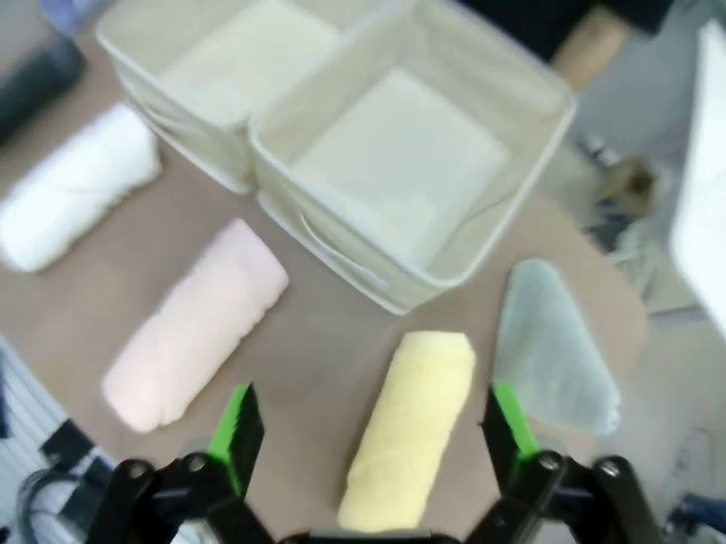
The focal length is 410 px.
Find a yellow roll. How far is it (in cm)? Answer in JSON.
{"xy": [412, 431], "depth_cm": 36.6}
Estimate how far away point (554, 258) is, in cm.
50.7
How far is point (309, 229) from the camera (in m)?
0.368
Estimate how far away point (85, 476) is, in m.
0.462
